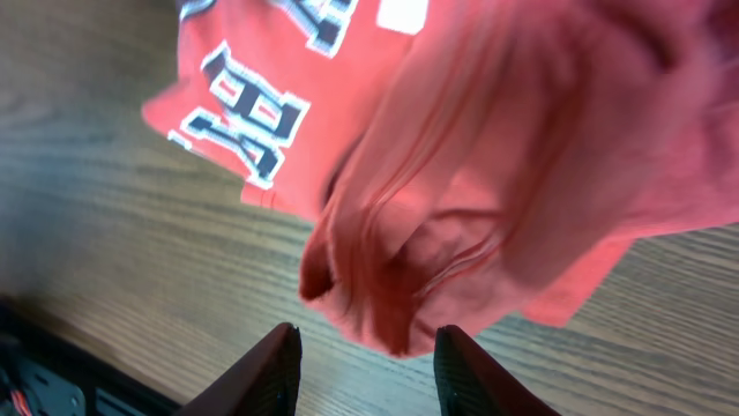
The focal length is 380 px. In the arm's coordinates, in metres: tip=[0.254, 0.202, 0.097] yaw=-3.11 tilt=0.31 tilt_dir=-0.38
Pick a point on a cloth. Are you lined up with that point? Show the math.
Cloth: at (455, 230)
Where the gripper would land: (412, 243)
Error right in the image ≈ 0.017 m
Error up in the image ≈ 0.005 m
Image right, in the arm's axes = (cos(yaw), sin(yaw)) = (cos(-3.11), sin(-3.11)) = (-1.000, -0.032)
Image up, in the arm's axes = (-sin(yaw), cos(yaw)) = (0.032, -1.000)
Move = error right × image right + error up × image up = 0.017 × (-1.000, -0.032) + 0.005 × (0.032, -1.000) = (-0.017, -0.006) m
New position = tip + move = (0.254, 0.202) + (-0.017, -0.006) = (0.237, 0.196) m
Length of the move = √((-0.017)² + (-0.006)²) = 0.018 m
Lined up (within 0.02 m)? 0.018 < 0.02, so yes
